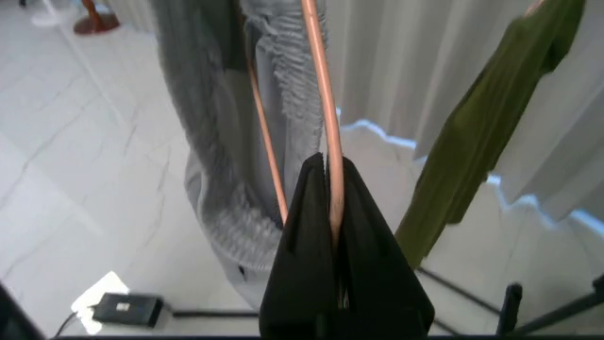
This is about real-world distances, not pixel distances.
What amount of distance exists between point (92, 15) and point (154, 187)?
1891mm

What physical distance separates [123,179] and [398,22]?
1.384 m

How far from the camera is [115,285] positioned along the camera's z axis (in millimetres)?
1102

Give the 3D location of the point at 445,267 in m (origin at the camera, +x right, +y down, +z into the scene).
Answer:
(0.543, 0.365, 1.110)

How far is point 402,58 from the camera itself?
1235 millimetres

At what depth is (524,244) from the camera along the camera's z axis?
1.146m

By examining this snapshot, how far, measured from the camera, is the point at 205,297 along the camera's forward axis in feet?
3.533

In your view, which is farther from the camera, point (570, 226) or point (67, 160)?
point (67, 160)

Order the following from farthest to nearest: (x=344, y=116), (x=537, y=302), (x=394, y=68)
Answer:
1. (x=344, y=116)
2. (x=394, y=68)
3. (x=537, y=302)

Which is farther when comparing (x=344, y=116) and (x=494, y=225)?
(x=344, y=116)

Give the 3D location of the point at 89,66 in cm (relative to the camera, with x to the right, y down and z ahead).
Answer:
(-145.0, -70.7, 207.1)

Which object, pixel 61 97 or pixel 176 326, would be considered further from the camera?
pixel 61 97

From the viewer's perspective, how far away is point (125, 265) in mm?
1152

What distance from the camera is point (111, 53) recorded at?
2190 mm

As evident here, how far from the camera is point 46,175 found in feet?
4.722

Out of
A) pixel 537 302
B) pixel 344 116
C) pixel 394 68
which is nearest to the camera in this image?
pixel 537 302

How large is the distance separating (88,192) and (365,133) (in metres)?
1.365

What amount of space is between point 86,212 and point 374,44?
1.433m

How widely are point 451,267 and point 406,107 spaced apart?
2.310ft

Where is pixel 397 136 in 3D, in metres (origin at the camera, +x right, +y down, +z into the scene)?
(0.494, -0.163, 1.519)

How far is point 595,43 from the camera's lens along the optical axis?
2.728 feet

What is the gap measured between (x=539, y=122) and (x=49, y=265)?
74.73 inches

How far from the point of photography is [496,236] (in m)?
1.179
